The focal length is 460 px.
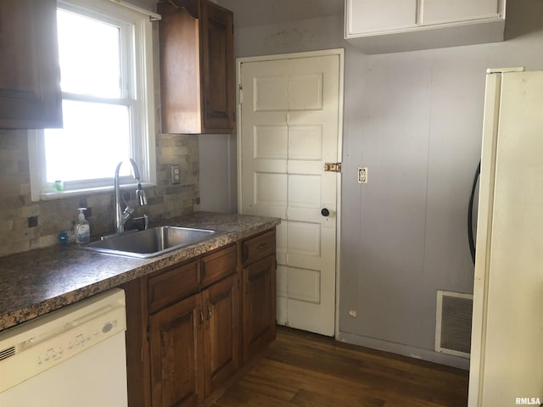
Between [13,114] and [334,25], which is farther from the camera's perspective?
[334,25]

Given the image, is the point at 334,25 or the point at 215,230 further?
the point at 334,25

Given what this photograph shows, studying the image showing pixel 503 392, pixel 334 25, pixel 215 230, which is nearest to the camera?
pixel 503 392

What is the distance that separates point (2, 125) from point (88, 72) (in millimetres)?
956

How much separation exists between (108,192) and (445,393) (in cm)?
229

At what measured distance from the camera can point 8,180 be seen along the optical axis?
2.06 metres

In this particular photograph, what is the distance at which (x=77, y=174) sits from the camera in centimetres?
249

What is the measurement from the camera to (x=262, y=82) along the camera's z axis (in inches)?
136

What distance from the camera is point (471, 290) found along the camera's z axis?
292 cm

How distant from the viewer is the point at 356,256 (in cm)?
327

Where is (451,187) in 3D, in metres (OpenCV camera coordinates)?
(1.15, -0.10, 2.91)

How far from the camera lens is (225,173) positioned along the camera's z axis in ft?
12.1

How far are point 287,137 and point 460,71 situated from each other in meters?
1.25

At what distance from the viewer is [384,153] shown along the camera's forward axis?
122 inches

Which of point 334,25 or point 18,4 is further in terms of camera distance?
point 334,25

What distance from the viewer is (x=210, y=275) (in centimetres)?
240

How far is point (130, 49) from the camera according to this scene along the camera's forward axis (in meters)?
2.76

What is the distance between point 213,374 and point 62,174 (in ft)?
4.38

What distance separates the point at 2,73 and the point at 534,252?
2218 millimetres

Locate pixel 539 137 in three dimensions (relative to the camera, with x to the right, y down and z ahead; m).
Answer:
(1.10, -0.27, 1.88)

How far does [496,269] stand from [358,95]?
1.58 metres

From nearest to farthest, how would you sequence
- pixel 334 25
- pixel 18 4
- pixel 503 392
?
pixel 18 4 < pixel 503 392 < pixel 334 25

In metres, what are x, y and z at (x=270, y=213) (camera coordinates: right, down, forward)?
(-0.01, 0.08, 3.59)
